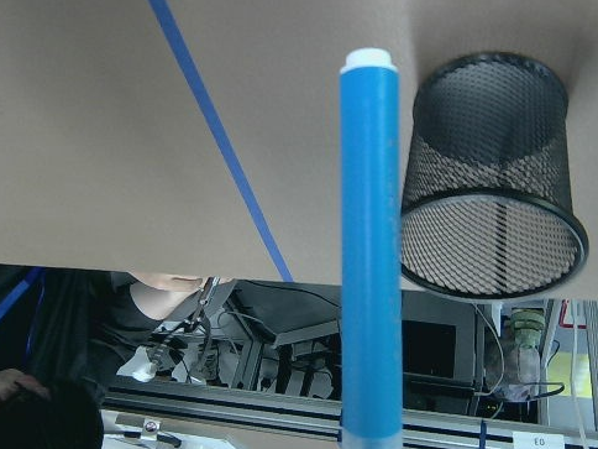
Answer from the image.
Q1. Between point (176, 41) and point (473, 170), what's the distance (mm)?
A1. 184 mm

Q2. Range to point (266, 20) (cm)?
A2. 29.8 cm

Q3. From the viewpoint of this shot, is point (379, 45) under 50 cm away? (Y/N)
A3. Y

